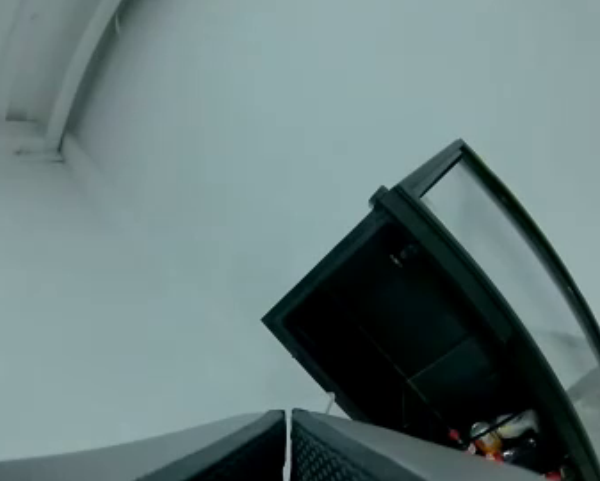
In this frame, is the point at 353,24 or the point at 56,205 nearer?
the point at 353,24

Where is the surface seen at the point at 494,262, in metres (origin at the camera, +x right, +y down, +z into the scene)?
(0.587, 0.055, 0.715)

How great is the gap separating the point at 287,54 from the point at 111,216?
1132 millimetres

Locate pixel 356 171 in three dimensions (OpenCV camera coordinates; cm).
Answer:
(18.5, -22.5, 86.5)

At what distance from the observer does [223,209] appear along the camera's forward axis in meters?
1.028

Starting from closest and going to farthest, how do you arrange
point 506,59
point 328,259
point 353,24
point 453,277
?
1. point 453,277
2. point 328,259
3. point 506,59
4. point 353,24

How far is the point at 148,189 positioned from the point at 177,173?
0.188 metres

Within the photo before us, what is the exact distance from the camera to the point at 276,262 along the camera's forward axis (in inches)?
38.50

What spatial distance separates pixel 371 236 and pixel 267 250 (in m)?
0.574

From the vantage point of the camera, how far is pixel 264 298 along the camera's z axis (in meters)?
1.006

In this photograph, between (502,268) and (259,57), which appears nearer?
(502,268)

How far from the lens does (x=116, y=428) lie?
62.5 centimetres

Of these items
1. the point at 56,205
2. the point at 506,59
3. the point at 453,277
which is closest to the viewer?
the point at 453,277

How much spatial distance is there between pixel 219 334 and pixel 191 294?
0.214 metres

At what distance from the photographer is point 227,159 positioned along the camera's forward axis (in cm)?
100.6

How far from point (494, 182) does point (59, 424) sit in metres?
1.350

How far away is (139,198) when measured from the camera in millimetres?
1161

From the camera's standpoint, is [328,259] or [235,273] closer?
[328,259]

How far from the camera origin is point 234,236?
3.358ft

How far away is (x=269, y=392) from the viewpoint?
1047 millimetres

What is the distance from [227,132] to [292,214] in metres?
0.420

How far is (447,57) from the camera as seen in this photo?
0.719 meters

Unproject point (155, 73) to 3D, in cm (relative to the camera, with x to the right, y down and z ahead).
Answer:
(-66.1, -79.5, 107.8)
